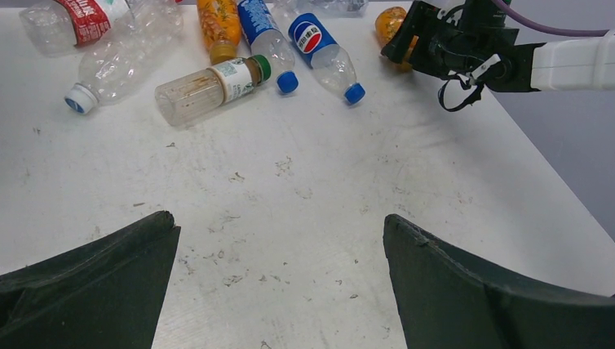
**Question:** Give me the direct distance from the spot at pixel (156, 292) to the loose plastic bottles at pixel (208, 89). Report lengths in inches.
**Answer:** About 14.9 in, straight-line.

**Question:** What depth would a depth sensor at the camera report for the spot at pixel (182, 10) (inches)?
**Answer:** I'd estimate 23.2 in.

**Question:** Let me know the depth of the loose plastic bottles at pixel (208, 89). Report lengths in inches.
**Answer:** 18.1 in.

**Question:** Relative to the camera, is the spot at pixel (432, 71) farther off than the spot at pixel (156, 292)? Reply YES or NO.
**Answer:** YES.

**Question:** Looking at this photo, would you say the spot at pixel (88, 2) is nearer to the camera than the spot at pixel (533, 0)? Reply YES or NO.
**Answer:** YES.

